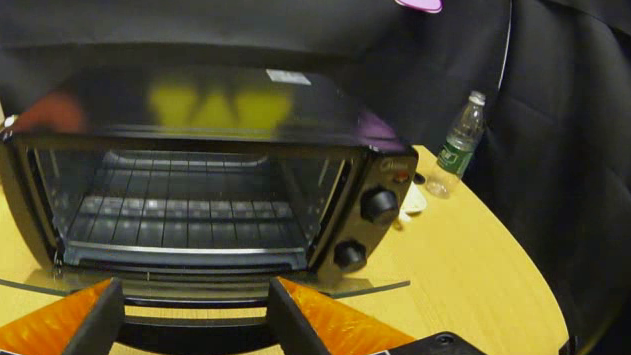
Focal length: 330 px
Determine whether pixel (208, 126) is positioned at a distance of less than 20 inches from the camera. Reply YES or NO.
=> YES
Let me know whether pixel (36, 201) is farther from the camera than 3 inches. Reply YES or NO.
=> YES
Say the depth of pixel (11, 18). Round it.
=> 13 inches
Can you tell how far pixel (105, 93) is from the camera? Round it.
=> 8 inches
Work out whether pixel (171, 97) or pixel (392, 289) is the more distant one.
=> pixel (392, 289)
